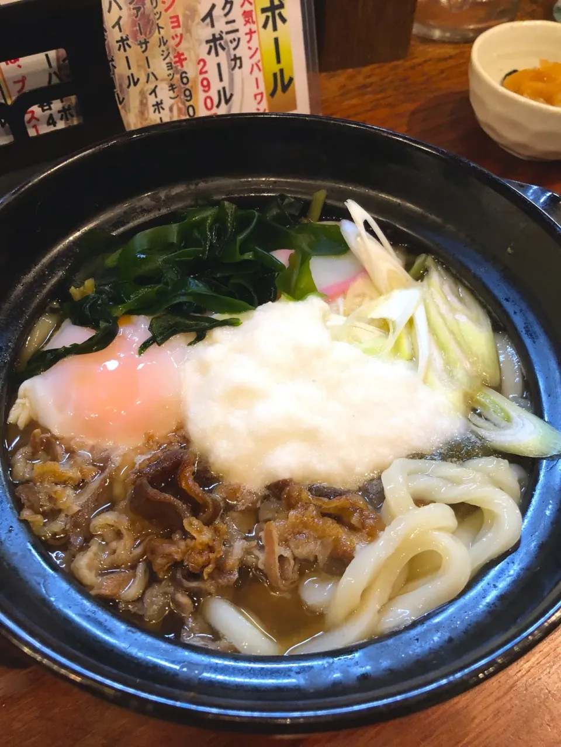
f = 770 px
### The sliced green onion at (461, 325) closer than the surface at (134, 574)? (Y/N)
N.

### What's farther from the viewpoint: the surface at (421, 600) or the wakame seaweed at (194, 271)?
The wakame seaweed at (194, 271).

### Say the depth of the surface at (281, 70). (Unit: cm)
~30.8 cm.

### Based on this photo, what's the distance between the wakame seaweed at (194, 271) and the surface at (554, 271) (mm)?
~125 mm.

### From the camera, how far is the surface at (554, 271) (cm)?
~25.5 cm.

